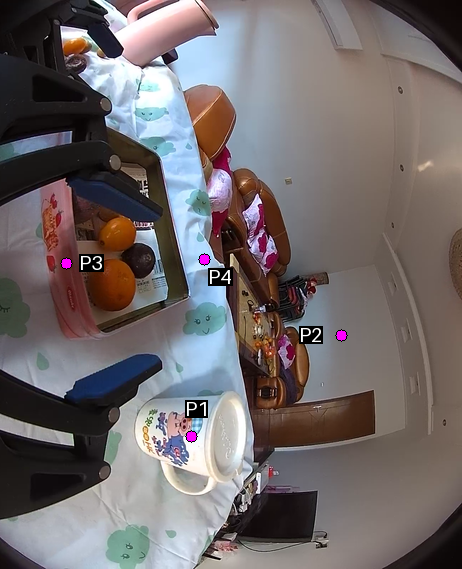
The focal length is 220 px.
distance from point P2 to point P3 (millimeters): 4483
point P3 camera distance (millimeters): 127
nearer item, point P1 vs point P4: point P1
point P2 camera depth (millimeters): 3701
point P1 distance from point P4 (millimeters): 223
